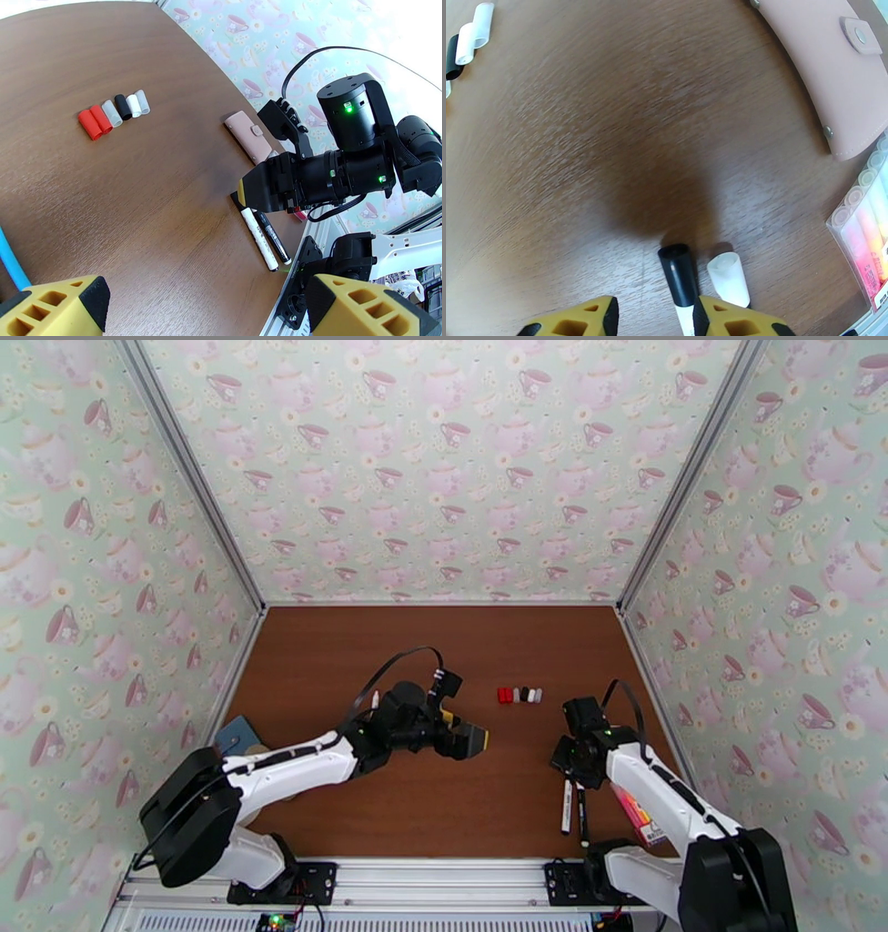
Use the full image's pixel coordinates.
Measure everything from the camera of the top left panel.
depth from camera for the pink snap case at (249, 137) 438mm.
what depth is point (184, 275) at Approximately 252mm.
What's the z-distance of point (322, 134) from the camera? Its depth is about 545mm.
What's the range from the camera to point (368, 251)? Looks like 274mm.
